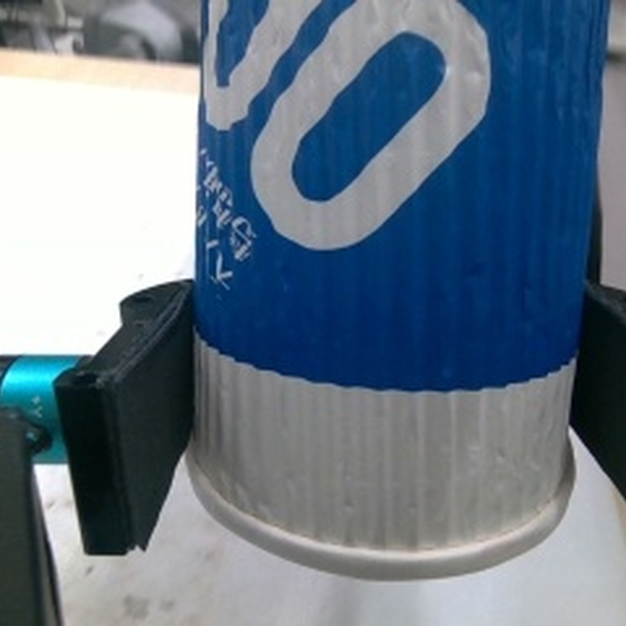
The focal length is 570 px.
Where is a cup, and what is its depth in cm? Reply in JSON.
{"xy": [389, 236], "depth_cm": 6.9}
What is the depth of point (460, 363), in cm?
7.2
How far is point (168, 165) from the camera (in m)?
0.382
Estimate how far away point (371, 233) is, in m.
0.069
